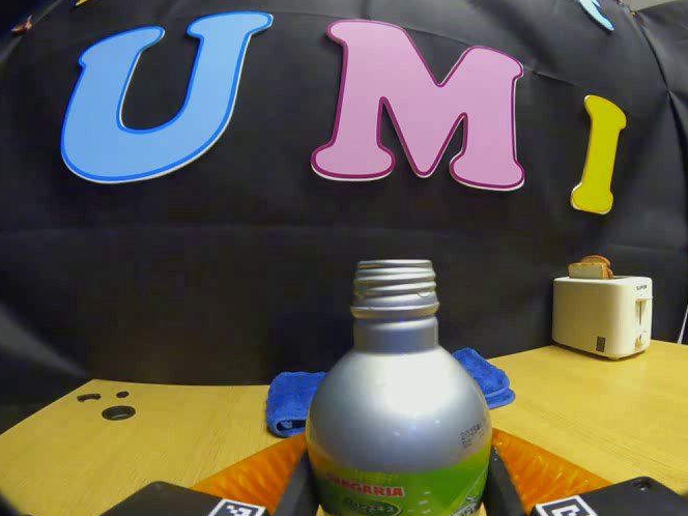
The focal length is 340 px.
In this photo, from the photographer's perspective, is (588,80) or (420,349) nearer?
(420,349)

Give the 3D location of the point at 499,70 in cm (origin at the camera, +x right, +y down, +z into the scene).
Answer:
(28.7, -43.9, 52.3)

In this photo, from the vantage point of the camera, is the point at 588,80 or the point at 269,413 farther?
the point at 588,80

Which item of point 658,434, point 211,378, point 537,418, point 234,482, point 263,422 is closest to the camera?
point 234,482

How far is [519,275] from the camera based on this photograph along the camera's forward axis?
1.917ft

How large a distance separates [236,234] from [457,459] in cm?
47.6

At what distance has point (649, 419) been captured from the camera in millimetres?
221

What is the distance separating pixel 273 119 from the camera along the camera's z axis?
48.1cm

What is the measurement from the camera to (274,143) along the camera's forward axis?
1.595 feet

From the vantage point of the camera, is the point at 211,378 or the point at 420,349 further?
the point at 211,378

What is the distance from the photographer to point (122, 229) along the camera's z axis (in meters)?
0.463

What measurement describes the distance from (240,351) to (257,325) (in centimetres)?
5.9

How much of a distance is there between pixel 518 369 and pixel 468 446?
549mm

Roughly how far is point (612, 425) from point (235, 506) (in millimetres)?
402

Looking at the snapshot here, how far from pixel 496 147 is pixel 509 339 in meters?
0.425

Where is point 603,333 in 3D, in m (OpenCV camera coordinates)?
(0.504, 0.166, 0.501)

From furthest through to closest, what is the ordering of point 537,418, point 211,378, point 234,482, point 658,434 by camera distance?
point 211,378 → point 537,418 → point 658,434 → point 234,482

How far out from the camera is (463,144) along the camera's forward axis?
0.521m

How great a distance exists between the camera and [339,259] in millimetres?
525

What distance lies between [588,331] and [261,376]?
0.642 meters

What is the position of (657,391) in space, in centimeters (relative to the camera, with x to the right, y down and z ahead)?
(43.7, 21.6, 28.1)

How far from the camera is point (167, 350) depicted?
1.603 ft

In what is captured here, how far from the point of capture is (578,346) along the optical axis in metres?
0.560
